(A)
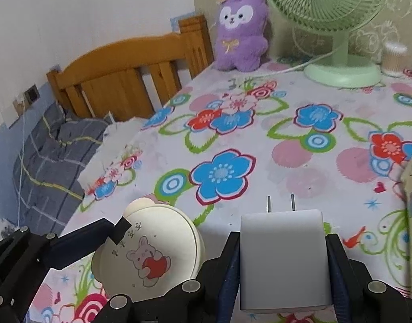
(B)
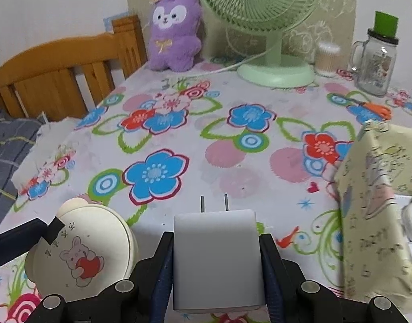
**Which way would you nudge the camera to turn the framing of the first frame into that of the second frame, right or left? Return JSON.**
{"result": "right"}

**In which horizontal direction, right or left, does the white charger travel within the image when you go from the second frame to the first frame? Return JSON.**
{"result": "right"}

